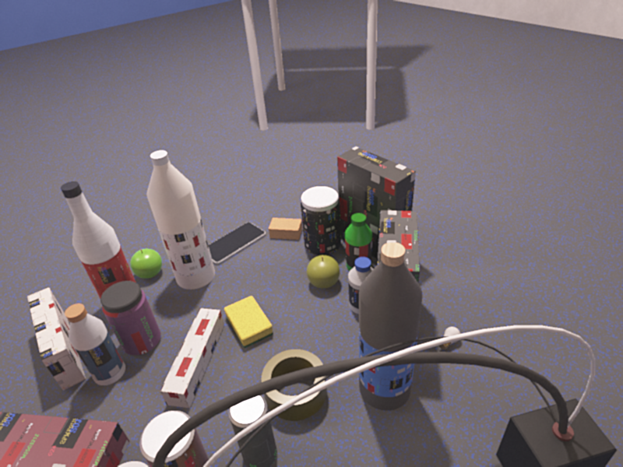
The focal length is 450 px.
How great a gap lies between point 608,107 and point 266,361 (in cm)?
151.1

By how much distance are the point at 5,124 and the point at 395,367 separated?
188.4 centimetres

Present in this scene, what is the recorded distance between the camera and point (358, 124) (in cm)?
160.7

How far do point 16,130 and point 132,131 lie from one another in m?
0.488

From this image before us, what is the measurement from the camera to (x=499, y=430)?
0.707 m

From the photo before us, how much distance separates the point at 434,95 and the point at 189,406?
1.469 meters

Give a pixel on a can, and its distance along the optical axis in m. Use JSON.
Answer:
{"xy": [183, 451], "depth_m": 0.605}

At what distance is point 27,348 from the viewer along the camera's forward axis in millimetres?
900

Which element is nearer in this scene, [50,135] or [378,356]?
[378,356]

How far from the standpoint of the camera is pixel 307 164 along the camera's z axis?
1403 mm

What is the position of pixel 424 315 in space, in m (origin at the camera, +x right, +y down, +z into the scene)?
(0.224, 0.163, 0.900)

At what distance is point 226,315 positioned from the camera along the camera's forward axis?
0.922 metres

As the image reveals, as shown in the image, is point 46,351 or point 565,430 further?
point 46,351

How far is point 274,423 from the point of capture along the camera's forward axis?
74.2 cm

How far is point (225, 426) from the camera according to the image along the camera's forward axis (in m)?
0.743

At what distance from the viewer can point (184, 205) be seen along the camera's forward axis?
2.880 feet

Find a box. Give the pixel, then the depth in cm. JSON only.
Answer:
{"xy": [54, 339], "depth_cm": 79.4}

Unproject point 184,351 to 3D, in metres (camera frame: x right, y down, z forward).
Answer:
(-0.228, 0.212, 0.814)

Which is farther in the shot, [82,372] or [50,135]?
[50,135]

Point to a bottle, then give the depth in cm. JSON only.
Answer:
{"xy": [357, 240], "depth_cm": 94.8}
